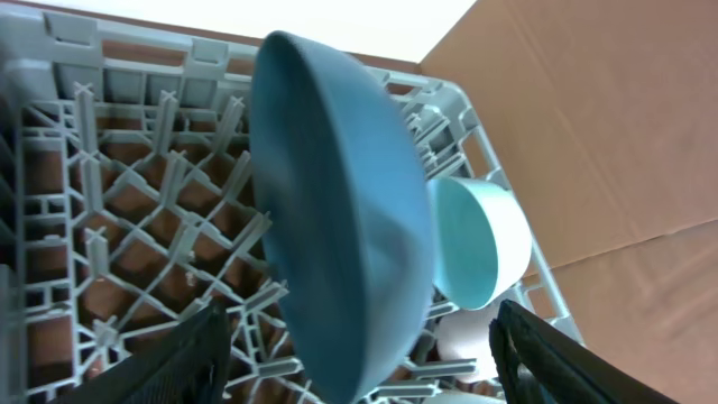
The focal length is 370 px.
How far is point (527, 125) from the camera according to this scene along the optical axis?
0.52m

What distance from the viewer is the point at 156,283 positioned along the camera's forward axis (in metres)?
0.29

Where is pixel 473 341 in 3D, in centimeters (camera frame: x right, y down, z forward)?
(12.8, 15.3, 39.1)

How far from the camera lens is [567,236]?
0.49 meters

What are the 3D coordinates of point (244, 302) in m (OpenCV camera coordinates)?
(-0.096, 0.088, 0.313)

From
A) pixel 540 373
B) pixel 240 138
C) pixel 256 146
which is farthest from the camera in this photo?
pixel 240 138

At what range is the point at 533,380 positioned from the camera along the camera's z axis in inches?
2.92

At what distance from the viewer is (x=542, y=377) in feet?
0.23

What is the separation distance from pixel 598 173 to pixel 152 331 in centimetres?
51.2

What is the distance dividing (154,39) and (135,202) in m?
0.13

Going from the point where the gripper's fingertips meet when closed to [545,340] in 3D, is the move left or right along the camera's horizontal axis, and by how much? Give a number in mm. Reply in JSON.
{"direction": "right", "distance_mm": 38}

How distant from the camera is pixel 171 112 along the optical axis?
31.2 centimetres

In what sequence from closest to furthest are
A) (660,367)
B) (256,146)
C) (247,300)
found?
(256,146) < (247,300) < (660,367)

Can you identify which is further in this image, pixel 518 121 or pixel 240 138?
pixel 518 121

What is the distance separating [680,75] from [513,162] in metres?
0.21

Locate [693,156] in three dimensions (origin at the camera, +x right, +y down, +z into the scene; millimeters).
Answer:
(360, -46, 384)

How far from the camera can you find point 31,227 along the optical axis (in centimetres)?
26.2

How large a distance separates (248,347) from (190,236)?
103 mm

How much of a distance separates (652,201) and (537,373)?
462 mm

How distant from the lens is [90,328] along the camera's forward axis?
258 mm

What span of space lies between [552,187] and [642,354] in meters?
0.23

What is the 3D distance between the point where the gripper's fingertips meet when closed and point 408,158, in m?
0.08

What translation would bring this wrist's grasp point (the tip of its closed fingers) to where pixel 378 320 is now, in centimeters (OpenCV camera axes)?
(0.9, 1.1, 4.3)

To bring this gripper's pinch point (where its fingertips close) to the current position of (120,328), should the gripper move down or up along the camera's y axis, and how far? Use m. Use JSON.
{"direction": "down", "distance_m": 0.059}

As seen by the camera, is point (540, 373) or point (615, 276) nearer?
point (540, 373)

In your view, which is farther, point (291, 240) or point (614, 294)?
point (614, 294)

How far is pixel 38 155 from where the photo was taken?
11.25 inches
